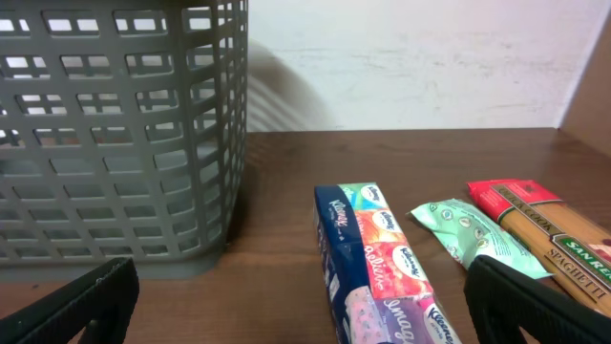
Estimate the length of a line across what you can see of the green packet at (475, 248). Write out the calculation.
Real size ≈ 5.4 cm
Opposite edges: (462, 265), (496, 224)
Size in the image = √((496 - 462)² + (265 - 224)²) = 53 px
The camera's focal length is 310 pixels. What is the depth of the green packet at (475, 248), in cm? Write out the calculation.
Depth = focal length × real size / size in the image = 310 × 5.4 / 53 = 31.6 cm
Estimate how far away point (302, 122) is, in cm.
62.0
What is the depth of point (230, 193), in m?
0.322
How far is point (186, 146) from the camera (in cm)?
22.1
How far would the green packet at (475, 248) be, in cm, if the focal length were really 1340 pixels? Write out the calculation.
Depth = focal length × real size / size in the image = 1340 × 5.4 / 53 = 136.5 cm
